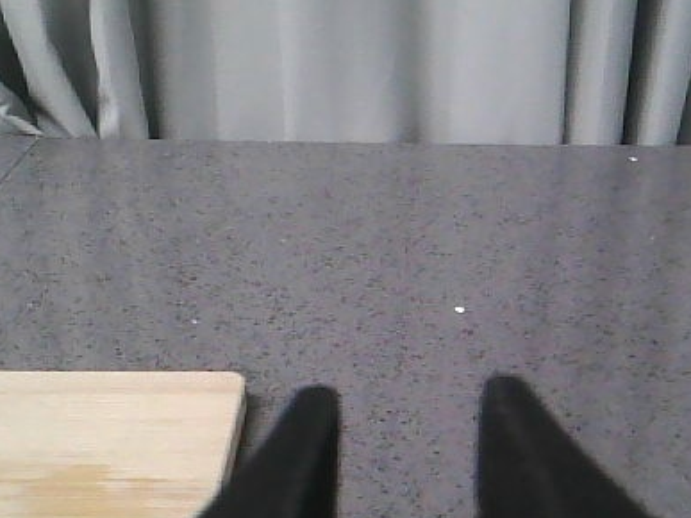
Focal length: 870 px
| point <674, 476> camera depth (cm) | 39.5 |
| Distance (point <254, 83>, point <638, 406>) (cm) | 42.4 |
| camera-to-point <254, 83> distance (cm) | 72.3 |
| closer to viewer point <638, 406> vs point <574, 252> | point <638, 406> |
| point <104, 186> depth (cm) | 65.8 |
